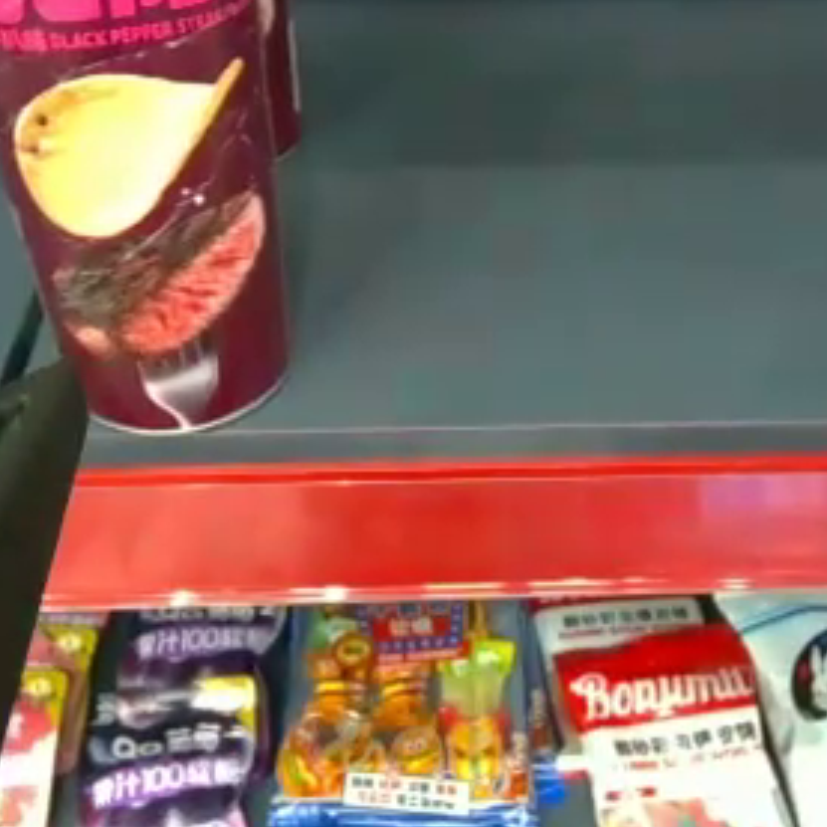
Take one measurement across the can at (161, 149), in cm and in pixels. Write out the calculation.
Actual size ≈ 6.0 cm
Edge pixels: (1, 166), (268, 139)
Size in the image = sqrt((268 - 1)^2 + (166 - 139)^2) = 268 px
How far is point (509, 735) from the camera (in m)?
0.605
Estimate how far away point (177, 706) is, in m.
0.635
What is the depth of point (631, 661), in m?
0.629
